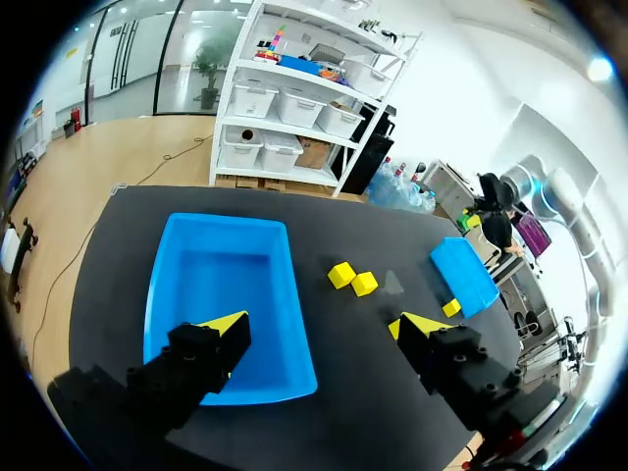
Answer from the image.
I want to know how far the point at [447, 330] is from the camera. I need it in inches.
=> 2.7
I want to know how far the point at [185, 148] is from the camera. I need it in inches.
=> 60.1
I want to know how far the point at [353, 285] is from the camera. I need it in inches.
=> 13.9
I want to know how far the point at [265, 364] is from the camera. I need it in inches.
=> 8.6
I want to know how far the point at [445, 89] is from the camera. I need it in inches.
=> 65.2
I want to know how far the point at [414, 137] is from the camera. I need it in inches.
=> 83.9
